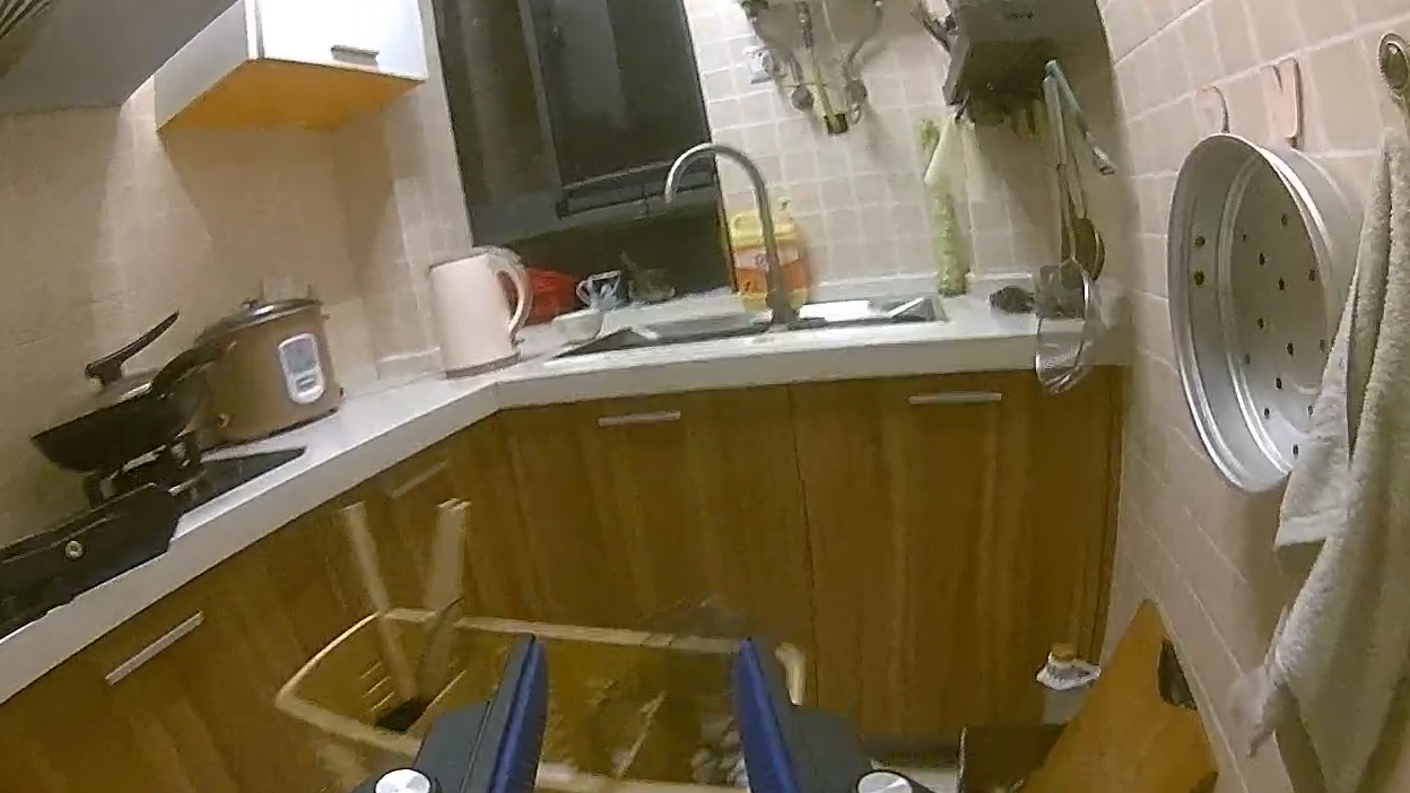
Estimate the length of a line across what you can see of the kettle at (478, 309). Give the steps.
Physical size ≈ 19.7 cm
Opposite edges: (434, 318), (531, 299)
Size in pixels = √((531 - 434)² + (318 - 299)²) = 99 px
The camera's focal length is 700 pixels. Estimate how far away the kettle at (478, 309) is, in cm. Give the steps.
Depth = focal length × physical size / size in pixels = 700 × 19.7 / 99 = 139.3 cm
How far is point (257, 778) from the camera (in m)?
0.70
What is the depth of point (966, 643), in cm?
108.3
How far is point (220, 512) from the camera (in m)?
0.69
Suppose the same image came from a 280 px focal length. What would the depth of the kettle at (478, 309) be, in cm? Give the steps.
Depth = focal length × physical size / size in pixels = 280 × 19.7 / 99 = 55.7 cm
